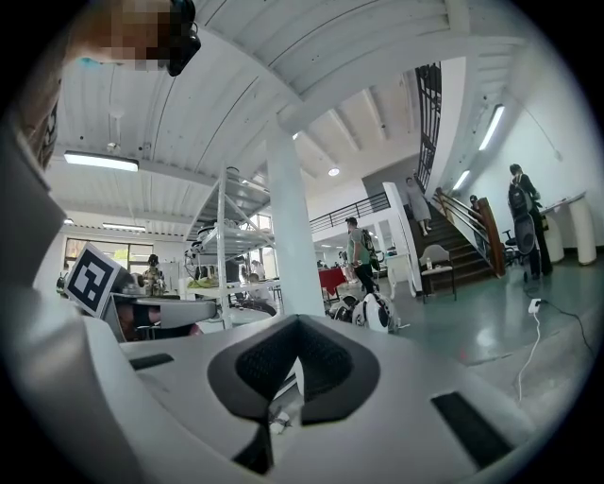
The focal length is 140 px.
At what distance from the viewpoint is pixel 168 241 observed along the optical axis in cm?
375.0

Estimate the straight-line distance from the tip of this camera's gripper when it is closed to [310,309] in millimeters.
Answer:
961

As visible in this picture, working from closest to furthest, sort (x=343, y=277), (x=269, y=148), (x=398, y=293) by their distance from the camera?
(x=269, y=148), (x=398, y=293), (x=343, y=277)

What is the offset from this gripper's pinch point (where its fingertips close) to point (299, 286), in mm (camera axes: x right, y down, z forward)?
(2, 271, 862)

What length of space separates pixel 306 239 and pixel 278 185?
506 millimetres

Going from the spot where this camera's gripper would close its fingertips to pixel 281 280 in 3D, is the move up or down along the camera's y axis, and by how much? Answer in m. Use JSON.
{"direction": "down", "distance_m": 0.240}

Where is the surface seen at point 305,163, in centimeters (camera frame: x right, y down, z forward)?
(20.9, -330.7, 562.5)

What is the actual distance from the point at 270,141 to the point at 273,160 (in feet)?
0.931

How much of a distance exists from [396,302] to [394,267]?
0.570 metres

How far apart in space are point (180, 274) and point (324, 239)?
20.037ft

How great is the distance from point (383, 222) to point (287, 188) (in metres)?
5.364

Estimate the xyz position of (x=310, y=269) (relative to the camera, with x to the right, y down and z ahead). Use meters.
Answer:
(0.072, 0.220, 1.055)

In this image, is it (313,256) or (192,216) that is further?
(192,216)

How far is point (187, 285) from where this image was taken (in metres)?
1.523

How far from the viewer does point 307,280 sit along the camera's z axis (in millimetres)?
1012

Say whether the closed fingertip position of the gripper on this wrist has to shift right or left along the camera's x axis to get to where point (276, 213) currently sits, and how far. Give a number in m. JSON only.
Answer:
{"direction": "left", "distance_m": 0.180}

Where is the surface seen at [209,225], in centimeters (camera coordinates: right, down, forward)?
(-81.5, -13.6, 114.1)

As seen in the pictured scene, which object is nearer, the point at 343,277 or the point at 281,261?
the point at 281,261

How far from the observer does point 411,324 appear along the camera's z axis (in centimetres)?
107.8

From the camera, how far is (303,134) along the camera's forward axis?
4227 millimetres

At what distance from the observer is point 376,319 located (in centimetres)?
96.4

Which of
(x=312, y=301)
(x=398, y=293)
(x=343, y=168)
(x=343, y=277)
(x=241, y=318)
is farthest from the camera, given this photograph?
(x=343, y=168)

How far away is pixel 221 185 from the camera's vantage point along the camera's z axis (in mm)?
883

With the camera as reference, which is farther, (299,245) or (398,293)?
(398,293)

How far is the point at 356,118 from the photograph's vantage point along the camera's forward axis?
3.944 meters

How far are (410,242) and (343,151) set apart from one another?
5.295 m

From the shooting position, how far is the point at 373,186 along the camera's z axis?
216.57 inches
